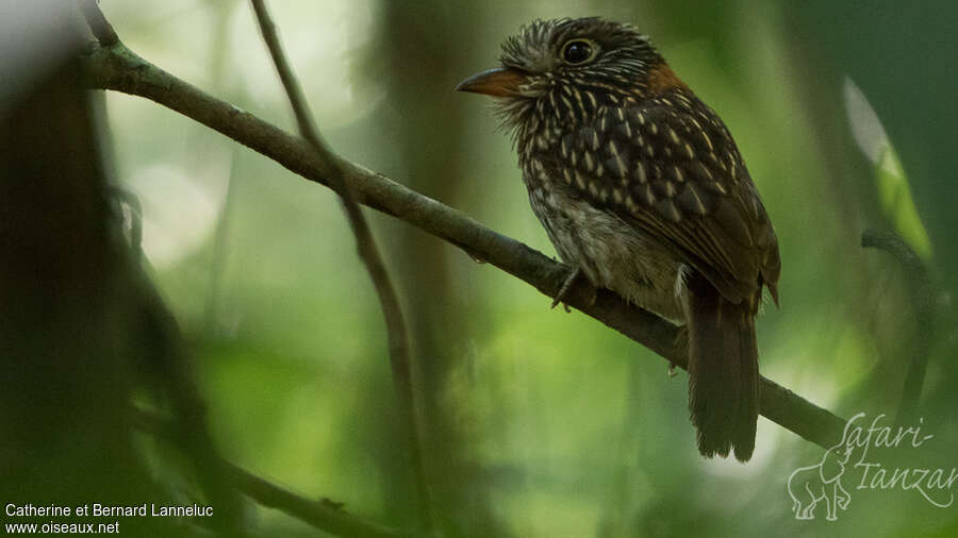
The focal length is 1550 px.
Camera distance of the bird @ 643,200?
A: 4.047m
B: 0.495m
C: 0.998m
D: 2.010m
B
What is the distance between the camera and the thin twig @ 439,223?
A: 0.426m
B: 0.225m
A
So how far away from us is the spot at pixel 25,84 in this picture?
A: 0.318m
B: 0.529m
A
